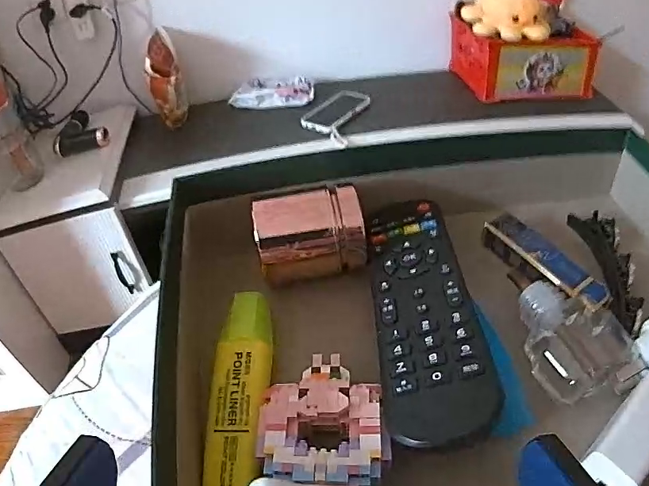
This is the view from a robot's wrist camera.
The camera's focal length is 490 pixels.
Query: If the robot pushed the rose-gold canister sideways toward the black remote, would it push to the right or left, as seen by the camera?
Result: right
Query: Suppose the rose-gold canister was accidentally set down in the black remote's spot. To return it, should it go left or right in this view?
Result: left
